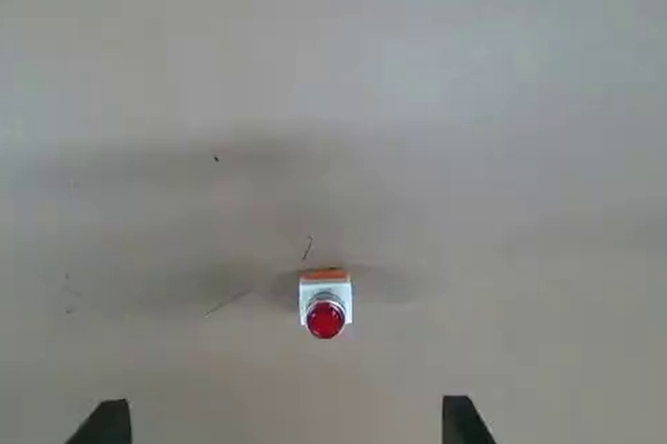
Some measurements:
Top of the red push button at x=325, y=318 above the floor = 0.082 meters
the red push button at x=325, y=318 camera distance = 0.340 meters
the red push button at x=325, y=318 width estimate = 0.024 meters
